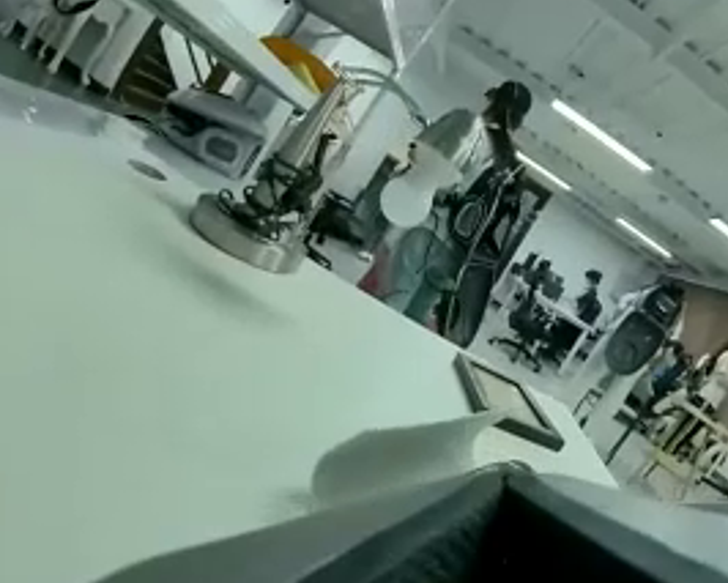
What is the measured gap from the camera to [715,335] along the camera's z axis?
3726 mm

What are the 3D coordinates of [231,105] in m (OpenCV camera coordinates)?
(-0.525, -0.680, 1.520)

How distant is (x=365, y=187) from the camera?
5201 millimetres

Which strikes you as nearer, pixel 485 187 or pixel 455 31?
pixel 485 187

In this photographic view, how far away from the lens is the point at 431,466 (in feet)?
0.78

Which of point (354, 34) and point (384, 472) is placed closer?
point (384, 472)

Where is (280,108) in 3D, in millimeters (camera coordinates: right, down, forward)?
(-441, -883, 1990)

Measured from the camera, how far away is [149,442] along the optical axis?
0.626 feet

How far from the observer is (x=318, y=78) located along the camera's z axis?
133.5 cm

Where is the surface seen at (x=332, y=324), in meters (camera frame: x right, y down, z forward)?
(-0.034, 0.035, 0.450)

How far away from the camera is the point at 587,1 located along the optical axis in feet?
6.76

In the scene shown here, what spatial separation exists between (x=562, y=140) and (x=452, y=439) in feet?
14.34

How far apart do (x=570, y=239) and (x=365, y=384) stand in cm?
438.7

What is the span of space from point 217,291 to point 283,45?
4.044ft

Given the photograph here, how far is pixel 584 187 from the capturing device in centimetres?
383.7

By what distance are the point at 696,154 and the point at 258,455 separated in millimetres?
4439

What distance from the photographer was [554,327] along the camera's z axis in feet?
13.62

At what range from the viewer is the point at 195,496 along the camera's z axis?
0.18 m

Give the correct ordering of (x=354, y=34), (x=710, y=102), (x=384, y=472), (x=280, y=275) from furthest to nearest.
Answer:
(x=710, y=102)
(x=354, y=34)
(x=280, y=275)
(x=384, y=472)

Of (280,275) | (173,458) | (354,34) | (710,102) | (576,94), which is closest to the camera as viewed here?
(173,458)

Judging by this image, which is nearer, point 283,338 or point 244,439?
point 244,439

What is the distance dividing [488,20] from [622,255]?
116.28 inches

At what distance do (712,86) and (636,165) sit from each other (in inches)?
60.95
